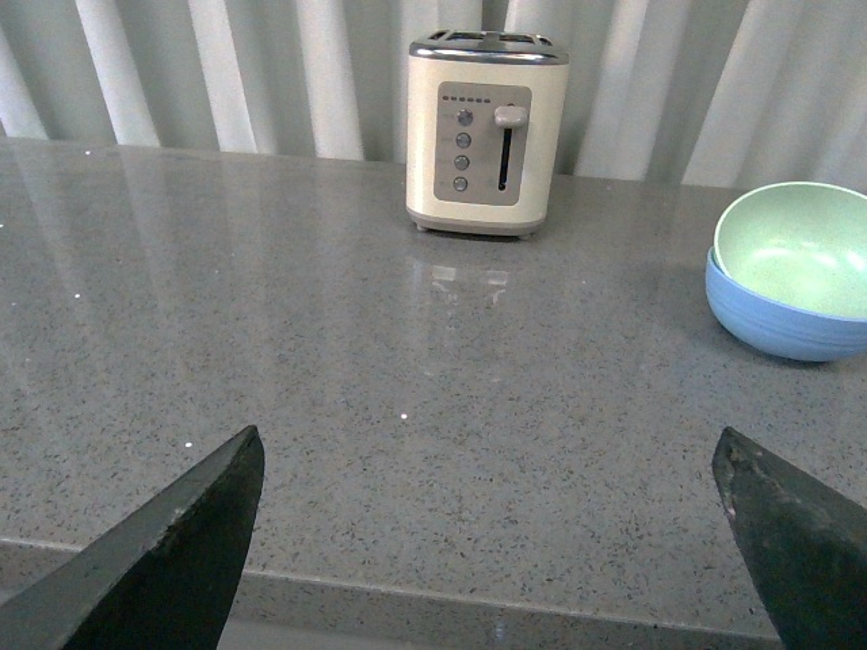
Question: How far would the fingers have to move in a straight line to touch the blue bowl at <780, 331>? Round it.
Answer: 36 centimeters

